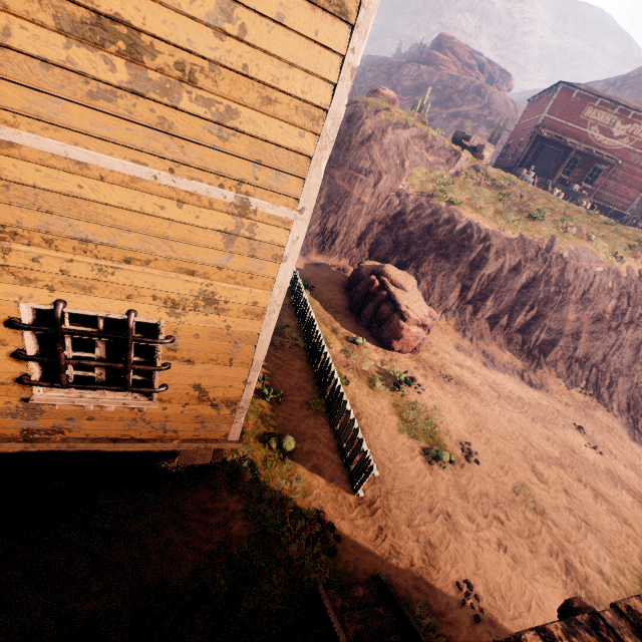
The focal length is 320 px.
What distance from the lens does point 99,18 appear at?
2.40 m

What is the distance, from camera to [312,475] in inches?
262

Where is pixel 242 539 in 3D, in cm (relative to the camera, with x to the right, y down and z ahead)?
(-130, 359, 529)

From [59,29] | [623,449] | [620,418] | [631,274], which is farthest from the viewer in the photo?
[631,274]

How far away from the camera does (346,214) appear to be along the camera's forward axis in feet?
60.5

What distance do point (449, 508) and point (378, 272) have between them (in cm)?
878

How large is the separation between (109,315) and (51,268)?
2.34ft

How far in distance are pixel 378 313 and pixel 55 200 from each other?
10.4 metres

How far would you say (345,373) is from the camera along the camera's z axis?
9.77 metres

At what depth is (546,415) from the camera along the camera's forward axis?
38.7 ft

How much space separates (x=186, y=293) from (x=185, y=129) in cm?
171

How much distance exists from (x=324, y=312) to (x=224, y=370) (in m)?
8.17

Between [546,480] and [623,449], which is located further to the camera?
[623,449]

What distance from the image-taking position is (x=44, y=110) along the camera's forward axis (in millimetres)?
2615

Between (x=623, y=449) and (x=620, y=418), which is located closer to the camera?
(x=623, y=449)

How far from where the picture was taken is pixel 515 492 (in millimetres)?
8086

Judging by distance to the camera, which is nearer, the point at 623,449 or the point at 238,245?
the point at 238,245

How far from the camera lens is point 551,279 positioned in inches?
595

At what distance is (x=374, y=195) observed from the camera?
18.5 metres

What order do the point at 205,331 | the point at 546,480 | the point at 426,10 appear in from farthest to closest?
1. the point at 426,10
2. the point at 546,480
3. the point at 205,331

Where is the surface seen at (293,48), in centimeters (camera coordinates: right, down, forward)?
(-24, -233, 275)

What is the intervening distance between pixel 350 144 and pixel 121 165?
1889 centimetres

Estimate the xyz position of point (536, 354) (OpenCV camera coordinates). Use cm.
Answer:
(989, 154, 1475)
